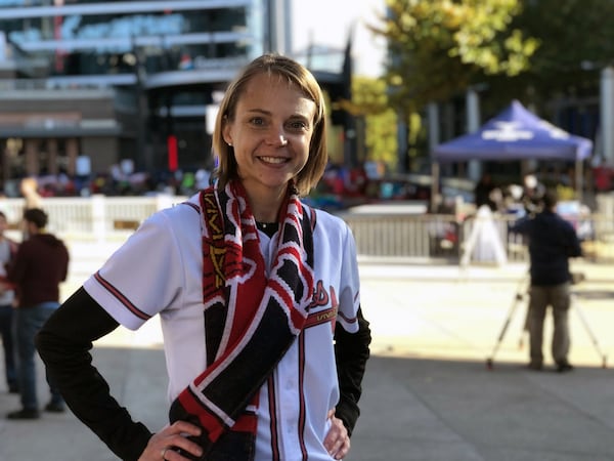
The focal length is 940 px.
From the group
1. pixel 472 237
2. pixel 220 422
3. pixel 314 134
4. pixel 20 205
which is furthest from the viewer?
pixel 20 205

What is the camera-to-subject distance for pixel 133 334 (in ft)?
36.6

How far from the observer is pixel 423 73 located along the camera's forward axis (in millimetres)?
28234

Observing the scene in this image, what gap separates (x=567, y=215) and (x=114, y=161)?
158ft

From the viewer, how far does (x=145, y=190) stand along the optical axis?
39.3 m

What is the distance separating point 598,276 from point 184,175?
94.3 ft

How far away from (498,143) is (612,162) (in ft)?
66.6

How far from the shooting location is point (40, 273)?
24.6ft

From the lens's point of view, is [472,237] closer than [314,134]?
No

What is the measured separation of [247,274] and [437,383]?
6.73 m

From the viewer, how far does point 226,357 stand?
2113 mm

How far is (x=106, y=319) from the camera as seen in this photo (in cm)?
216

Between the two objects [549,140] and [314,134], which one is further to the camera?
[549,140]

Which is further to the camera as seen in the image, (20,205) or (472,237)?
(20,205)

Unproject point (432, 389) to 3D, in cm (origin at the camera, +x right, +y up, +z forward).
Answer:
(113, -143, 841)

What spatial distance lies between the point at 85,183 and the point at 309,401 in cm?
4114

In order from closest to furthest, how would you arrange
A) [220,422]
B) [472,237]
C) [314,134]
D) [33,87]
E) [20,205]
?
1. [220,422]
2. [314,134]
3. [472,237]
4. [20,205]
5. [33,87]

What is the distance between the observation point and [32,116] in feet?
199

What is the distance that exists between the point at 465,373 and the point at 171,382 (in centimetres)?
712

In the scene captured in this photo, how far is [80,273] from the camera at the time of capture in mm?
17000

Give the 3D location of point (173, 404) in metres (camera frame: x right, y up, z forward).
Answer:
(-0.31, -0.41, 2.20)

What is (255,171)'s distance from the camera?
2342mm

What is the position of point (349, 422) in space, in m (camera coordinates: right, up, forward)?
(0.11, -0.52, 2.53)
